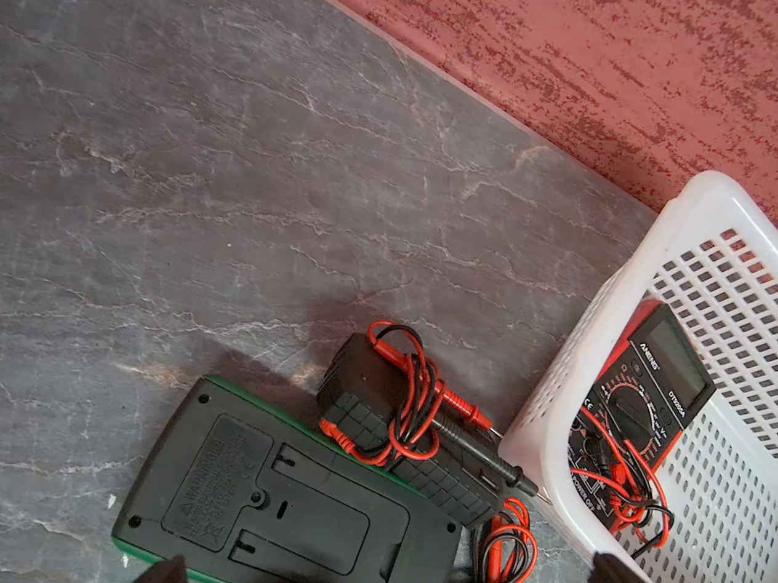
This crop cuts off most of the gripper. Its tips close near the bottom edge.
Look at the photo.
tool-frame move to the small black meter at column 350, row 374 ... 1.8 cm to the left; 2.2 cm down; 12.0 cm forward.
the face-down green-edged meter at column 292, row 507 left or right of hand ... Left.
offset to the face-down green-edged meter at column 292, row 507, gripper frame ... 4.8 cm to the left; 7.9 cm down; 9.3 cm forward.
